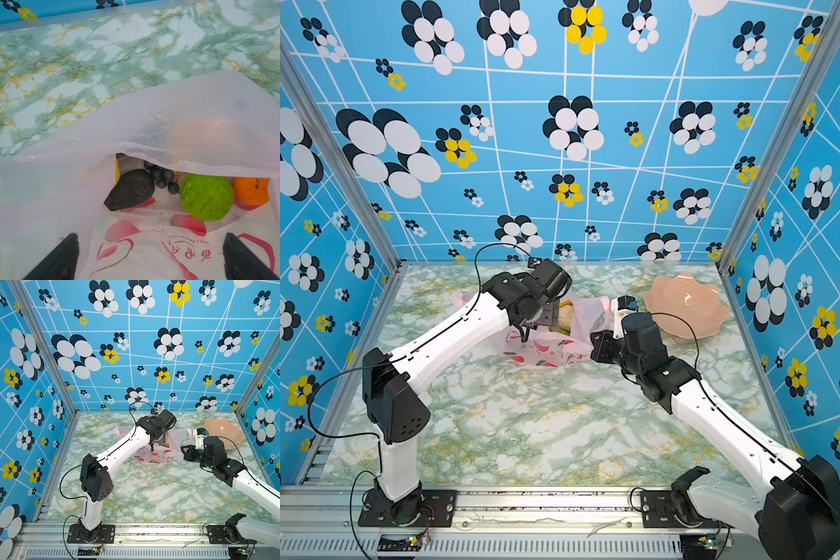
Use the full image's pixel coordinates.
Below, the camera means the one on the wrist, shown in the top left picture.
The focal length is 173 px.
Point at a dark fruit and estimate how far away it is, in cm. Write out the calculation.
Pixel: (130, 192)
Endpoints: (104, 203), (152, 178)
Apparent size = sqrt((152 - 104)^2 + (203 - 178)^2) = 54 px
Real size ≈ 8.1 cm
Depth = focal length * real size / apparent size = 173 * 8.1 / 54 = 25.9 cm
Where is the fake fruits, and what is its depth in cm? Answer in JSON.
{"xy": [199, 187], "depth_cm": 22.3}
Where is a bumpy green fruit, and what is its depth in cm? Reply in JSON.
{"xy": [210, 200], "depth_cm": 21.8}
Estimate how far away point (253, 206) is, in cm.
25.7
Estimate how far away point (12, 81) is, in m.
0.364
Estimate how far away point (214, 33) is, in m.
0.327
